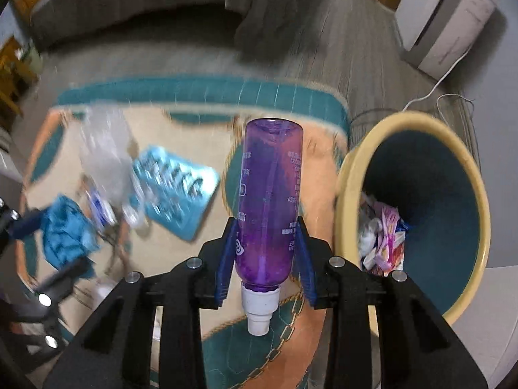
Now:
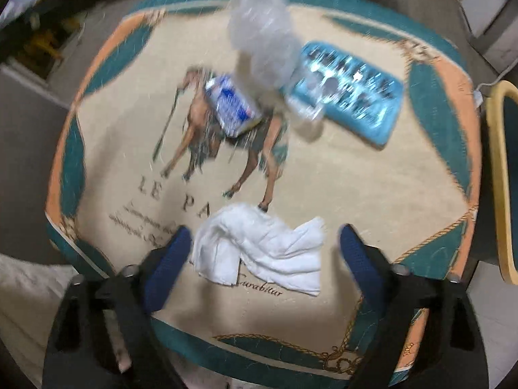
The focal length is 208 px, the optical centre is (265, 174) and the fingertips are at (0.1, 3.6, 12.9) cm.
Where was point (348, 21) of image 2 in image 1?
[183, 113]
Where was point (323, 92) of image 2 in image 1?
[150, 198]
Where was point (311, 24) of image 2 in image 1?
[153, 126]
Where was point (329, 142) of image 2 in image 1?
[154, 240]
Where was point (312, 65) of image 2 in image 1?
[143, 175]
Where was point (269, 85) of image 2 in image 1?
[110, 201]
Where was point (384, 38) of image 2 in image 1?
[216, 122]
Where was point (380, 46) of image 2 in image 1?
[212, 132]
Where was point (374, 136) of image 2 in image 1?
[182, 233]
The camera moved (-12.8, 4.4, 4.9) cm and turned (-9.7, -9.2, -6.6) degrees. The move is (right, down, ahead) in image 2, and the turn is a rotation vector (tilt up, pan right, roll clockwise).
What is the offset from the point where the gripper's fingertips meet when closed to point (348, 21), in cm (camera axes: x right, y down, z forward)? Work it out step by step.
In image 1: (183, 113)
Lens distortion: too large to triangulate
Depth by eye ≈ 15.4 cm
Right of the camera ≈ 8.4 cm
Down from the camera ≈ -15.3 cm
From the fingertips = (right, down, depth) − fingertips = (8.4, -15.3, 15.4) − (0.1, 3.6, 12.9) = (8.3, -18.9, 2.5) cm
Between the fingers? no
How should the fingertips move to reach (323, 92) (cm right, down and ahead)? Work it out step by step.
In image 1: (150, 198)
Lens distortion: too large to triangulate
Depth by eye ≈ 14.4 cm
Right of the camera ≈ 4.4 cm
Down from the camera ≈ -6.2 cm
From the fingertips = (right, down, depth) − fingertips = (4.4, -6.2, 14.4) − (0.1, 3.6, 12.9) = (4.3, -9.8, 1.5) cm
Between the fingers? no
